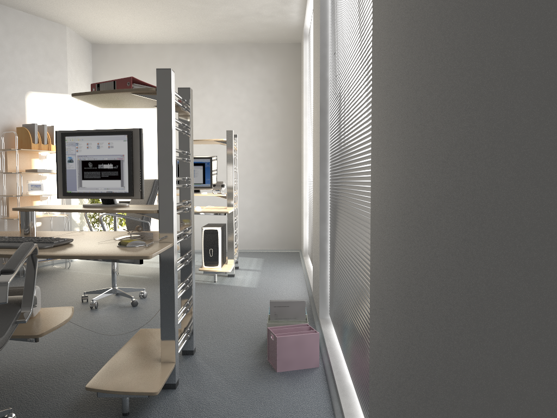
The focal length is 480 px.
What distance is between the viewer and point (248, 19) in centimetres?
586

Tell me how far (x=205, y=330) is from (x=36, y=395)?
3.99 ft

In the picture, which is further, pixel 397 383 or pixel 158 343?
pixel 158 343

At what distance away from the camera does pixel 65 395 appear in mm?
2318

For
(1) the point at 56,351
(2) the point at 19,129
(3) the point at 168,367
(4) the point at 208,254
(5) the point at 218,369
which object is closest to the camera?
(3) the point at 168,367

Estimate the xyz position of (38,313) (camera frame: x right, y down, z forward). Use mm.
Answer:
(-1361, 593, 2734)

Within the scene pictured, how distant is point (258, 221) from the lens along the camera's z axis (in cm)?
702

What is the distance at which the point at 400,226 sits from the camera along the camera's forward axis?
3.39 feet

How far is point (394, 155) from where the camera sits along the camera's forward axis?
1089mm

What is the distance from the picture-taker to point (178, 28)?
6185 millimetres

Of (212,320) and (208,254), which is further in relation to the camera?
(208,254)

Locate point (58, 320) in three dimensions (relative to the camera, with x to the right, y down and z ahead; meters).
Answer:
(-1.18, 0.60, 2.60)

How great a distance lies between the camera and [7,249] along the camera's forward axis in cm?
211

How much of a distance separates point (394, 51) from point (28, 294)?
165 cm

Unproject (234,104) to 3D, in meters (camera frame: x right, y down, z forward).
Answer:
(-0.64, -1.50, 6.93)

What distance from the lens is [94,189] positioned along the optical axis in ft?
8.58

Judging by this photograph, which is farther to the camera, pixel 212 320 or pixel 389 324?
pixel 212 320

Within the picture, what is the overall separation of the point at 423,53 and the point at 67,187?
2288 mm

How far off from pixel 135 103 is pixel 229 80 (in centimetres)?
444

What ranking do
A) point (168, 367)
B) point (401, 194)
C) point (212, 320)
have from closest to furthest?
1. point (401, 194)
2. point (168, 367)
3. point (212, 320)

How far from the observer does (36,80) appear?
18.9 feet

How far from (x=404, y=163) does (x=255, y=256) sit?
5664 millimetres

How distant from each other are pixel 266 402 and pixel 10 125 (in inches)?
188
